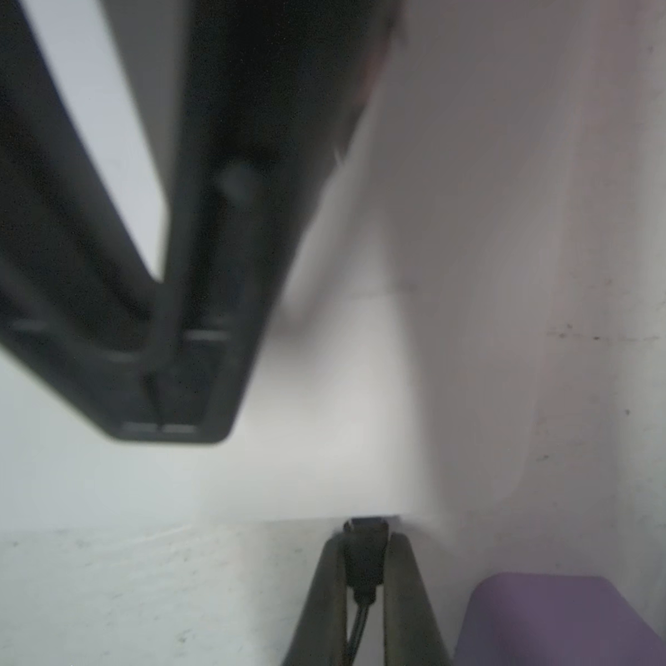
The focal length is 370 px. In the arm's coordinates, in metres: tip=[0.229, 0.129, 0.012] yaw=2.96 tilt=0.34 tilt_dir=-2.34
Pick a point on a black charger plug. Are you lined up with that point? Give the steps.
Black charger plug: pixel (365, 563)
Spot straight below the gripper: (332, 554)
Gap right in the image ≈ 0.006 m
Gap up in the image ≈ 0.004 m
Image right, in the arm's axes = (cos(yaw), sin(yaw)) = (cos(2.96), sin(2.96)) = (-0.984, 0.181)
Image up, in the arm's axes = (-sin(yaw), cos(yaw)) = (-0.181, -0.984)
Move = gap right × image right + gap up × image up = 0.006 × (-0.984, 0.181) + 0.004 × (-0.181, -0.984) = (-0.007, -0.003) m
Goal = tip + move = (0.229, 0.129) + (-0.007, -0.003) = (0.222, 0.126) m
Distance to move = √((-0.007)² + (-0.003)²) = 0.008 m
Lined up (within 0.02 m)? 0.008 < 0.02, so yes
